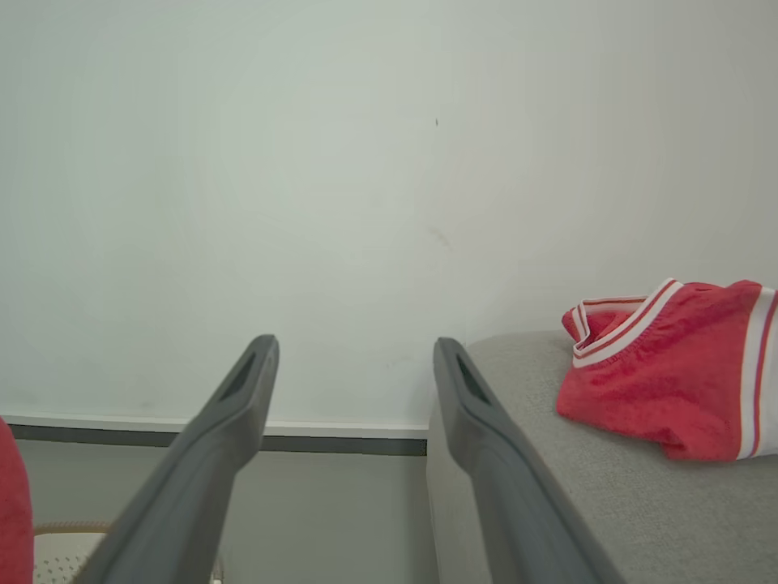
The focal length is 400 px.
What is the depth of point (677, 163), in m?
0.537
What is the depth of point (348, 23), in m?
0.496
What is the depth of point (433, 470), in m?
0.543
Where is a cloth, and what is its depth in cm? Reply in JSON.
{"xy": [709, 374], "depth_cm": 27.2}
